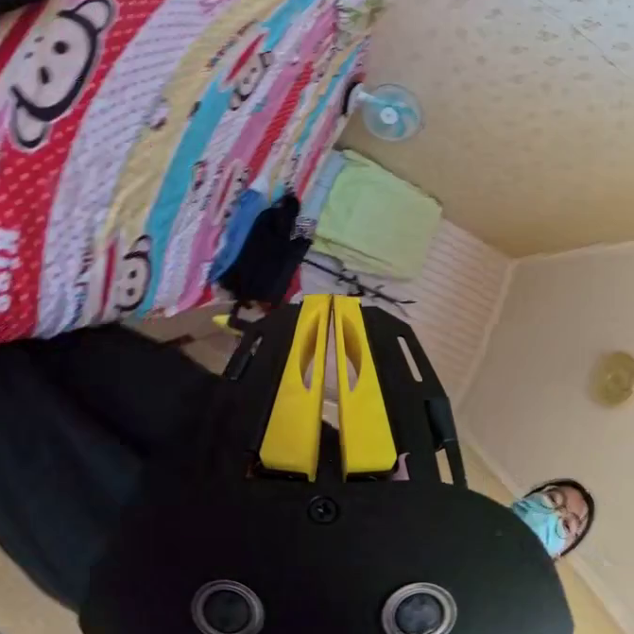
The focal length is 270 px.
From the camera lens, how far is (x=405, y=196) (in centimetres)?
214.4

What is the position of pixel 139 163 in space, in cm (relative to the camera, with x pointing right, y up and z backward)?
(-28.1, 23.1, -32.0)

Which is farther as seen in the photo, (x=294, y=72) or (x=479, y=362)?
(x=479, y=362)

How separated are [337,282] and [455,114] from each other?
169.8 centimetres

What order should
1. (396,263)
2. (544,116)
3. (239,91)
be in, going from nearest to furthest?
(239,91) < (544,116) < (396,263)

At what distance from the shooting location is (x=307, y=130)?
3.022 ft

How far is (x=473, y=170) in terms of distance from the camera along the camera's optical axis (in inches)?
60.55

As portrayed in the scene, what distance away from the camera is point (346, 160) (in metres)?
2.017

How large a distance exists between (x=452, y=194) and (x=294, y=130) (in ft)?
5.938

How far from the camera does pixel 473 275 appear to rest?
258.1 cm

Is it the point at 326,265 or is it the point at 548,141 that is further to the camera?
the point at 326,265

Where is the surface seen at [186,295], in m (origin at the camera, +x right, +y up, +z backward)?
(-0.334, 0.052, -0.638)

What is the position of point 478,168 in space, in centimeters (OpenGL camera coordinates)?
(113.7, 104.6, -149.2)

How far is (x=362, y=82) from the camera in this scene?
1128mm

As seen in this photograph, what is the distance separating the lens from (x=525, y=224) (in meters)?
1.814

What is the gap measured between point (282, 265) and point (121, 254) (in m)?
0.457

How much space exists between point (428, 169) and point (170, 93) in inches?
81.95

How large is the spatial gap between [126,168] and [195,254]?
32.0 centimetres

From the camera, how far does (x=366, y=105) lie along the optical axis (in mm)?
1138

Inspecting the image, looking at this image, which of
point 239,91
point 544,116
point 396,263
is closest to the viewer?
point 239,91

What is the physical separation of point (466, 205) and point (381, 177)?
83.2 centimetres

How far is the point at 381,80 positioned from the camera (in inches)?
43.30

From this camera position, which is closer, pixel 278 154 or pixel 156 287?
pixel 156 287
